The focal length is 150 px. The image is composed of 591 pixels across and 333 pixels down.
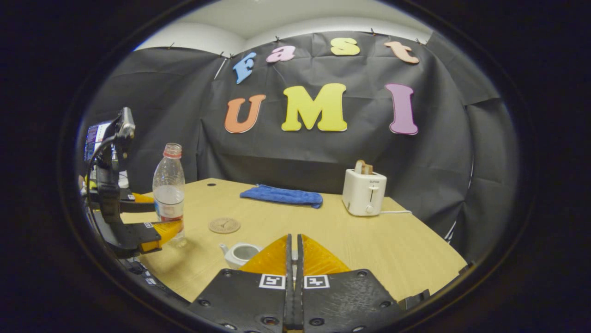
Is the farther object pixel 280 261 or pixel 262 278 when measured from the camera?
pixel 280 261

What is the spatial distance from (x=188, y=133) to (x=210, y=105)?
0.363 meters

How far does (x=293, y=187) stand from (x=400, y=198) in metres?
0.609

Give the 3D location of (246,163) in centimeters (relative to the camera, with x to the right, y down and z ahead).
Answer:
(-31.4, -13.3, 96.8)

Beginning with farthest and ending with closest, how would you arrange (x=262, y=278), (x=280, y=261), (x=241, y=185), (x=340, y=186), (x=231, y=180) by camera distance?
1. (x=231, y=180)
2. (x=241, y=185)
3. (x=340, y=186)
4. (x=280, y=261)
5. (x=262, y=278)

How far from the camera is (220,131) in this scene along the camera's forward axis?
41.32 inches

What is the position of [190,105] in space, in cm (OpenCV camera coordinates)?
(-96.8, -80.9, 100.9)

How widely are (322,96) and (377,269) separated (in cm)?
87.7

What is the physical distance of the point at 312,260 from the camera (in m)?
0.096

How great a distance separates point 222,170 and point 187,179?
0.434 m

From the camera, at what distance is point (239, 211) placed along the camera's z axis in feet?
1.675

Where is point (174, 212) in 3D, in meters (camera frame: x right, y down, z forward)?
(-0.208, 0.062, 0.197)

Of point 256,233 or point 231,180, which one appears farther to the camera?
point 231,180

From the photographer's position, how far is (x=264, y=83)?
0.870m

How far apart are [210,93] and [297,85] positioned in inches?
39.28

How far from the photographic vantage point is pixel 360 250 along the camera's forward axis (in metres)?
0.300

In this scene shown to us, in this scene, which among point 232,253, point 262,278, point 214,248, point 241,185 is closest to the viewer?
point 262,278

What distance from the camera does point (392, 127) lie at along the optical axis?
1.888 feet

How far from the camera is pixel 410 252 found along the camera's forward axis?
0.819ft

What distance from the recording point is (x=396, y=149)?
1.985 feet

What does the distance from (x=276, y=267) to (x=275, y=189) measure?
0.668 m

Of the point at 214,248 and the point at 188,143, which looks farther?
the point at 188,143

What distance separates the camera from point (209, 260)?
231mm
